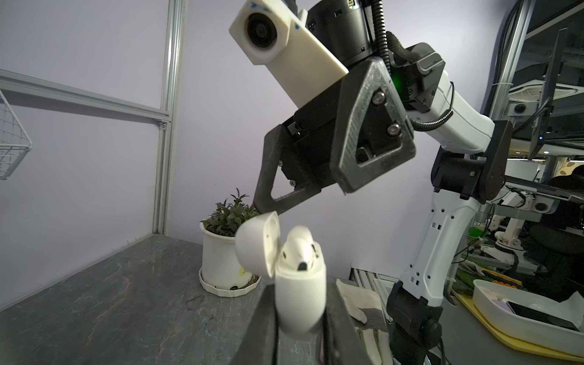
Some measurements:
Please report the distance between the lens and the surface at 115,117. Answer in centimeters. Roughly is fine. The camera is 55 cm from the surface at 115,117.
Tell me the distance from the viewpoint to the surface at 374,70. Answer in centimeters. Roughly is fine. It's 12 cm away.
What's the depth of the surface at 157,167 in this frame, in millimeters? Somewhere near 722 mm.
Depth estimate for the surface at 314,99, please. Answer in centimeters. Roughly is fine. Roughly 15 cm.
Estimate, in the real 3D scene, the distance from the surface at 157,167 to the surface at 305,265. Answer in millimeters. Roughly 817 mm.
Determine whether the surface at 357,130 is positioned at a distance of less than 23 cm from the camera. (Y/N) Y.
